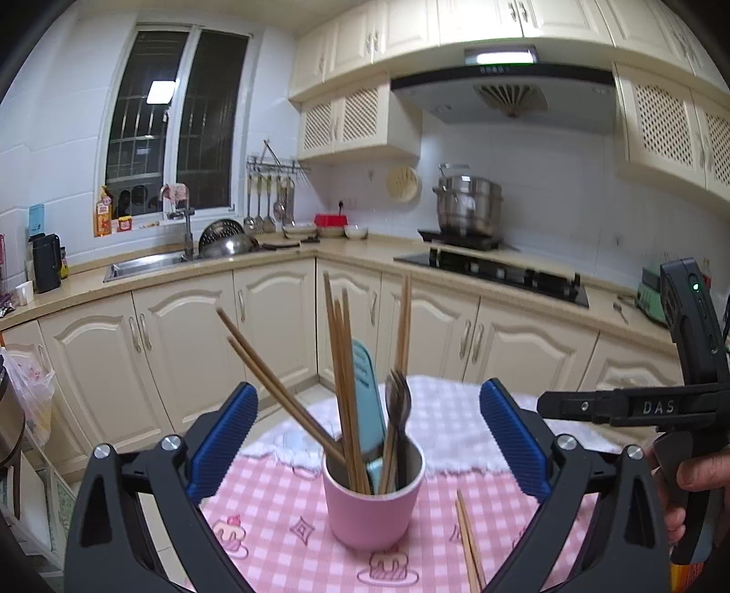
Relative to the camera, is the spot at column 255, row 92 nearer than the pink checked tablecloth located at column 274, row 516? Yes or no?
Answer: no
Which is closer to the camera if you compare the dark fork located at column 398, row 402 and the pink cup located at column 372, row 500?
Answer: That would be the pink cup.
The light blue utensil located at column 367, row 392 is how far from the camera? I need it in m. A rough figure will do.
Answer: I'd estimate 0.23 meters.
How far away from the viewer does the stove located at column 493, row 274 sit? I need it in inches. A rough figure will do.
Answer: Around 36 inches.
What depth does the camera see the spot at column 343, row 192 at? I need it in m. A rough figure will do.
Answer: Its depth is about 1.90 meters.
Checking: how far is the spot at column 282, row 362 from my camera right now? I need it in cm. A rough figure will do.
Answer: 136 centimeters, roughly.
